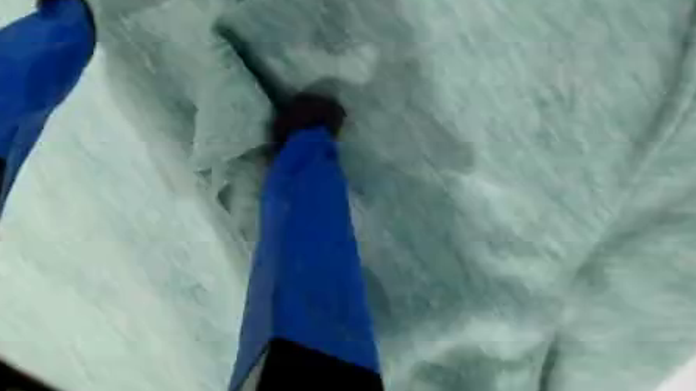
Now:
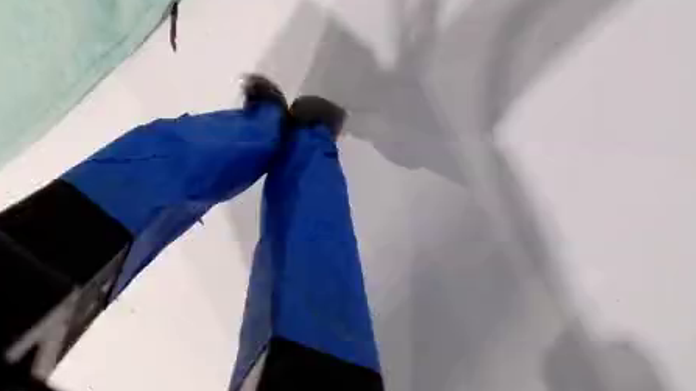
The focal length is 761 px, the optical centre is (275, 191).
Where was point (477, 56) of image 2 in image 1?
out of view
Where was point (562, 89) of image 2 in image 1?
out of view
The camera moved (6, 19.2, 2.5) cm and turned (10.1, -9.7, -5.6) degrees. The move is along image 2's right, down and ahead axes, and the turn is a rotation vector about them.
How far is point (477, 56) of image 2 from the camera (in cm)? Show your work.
Match in image 1: out of view, so can't triangulate
Depth by eye ≈ 14.4 cm
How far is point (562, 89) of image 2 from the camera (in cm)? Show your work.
Match in image 1: out of view, so can't triangulate
Depth by eye ≈ 13.7 cm
